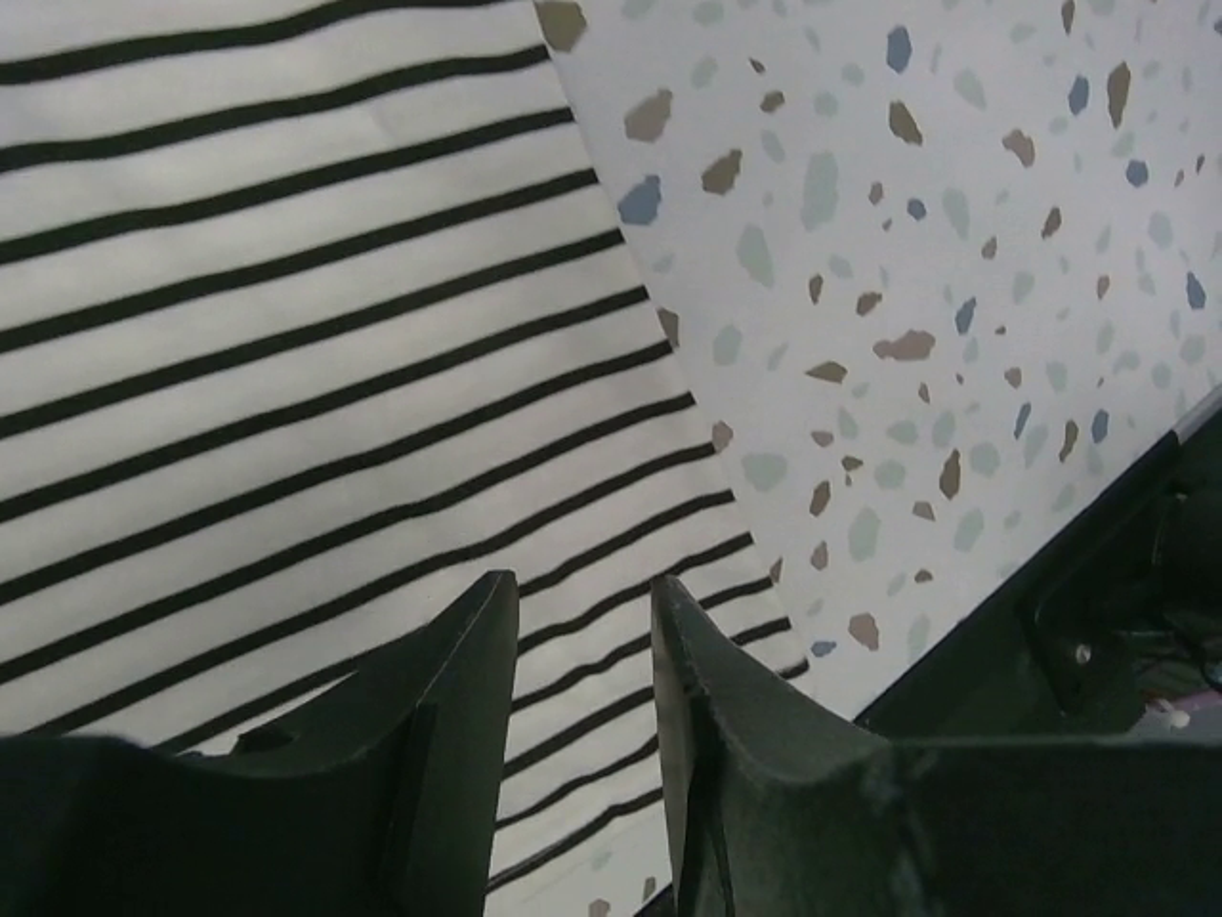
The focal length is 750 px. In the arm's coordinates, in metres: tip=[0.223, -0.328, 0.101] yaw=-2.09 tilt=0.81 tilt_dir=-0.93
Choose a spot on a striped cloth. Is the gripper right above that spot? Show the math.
Striped cloth: pixel (337, 362)
Spot straight below the gripper: (482, 513)
Error right in the image: about -0.041 m
Error up in the image: about 0.046 m
Image right, in the arm's axes = (cos(yaw), sin(yaw)) = (cos(-2.09), sin(-2.09)) = (-0.496, -0.868)
Image up, in the arm's axes = (-sin(yaw), cos(yaw)) = (0.868, -0.496)
Move = error right * image right + error up * image up = -0.041 * (-0.496, -0.868) + 0.046 * (0.868, -0.496) = (0.060, 0.013) m
New position = tip + move = (0.223, -0.328) + (0.060, 0.013) = (0.283, -0.315) m
Length of the move = sqrt(0.060^2 + 0.013^2) = 0.061 m
Lined up (within 0.02 m)? 0.061 >= 0.02, so no
